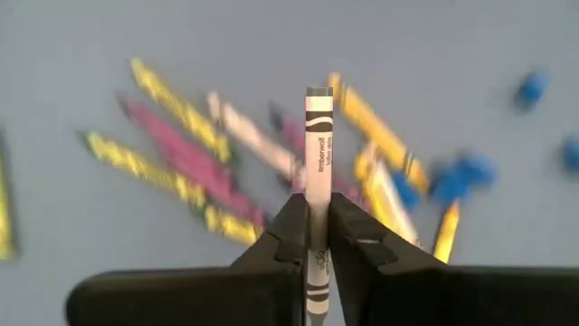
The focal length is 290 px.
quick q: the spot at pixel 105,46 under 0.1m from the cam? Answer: No
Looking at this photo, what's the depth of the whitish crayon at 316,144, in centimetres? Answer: 9.2cm.
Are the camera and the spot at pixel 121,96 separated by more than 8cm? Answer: Yes
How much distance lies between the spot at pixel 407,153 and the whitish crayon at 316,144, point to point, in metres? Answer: That's roughly 0.116m.
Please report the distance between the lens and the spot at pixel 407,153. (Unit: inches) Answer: I'd say 7.3in.
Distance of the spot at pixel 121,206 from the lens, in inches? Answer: Roughly 7.3in from the viewpoint.
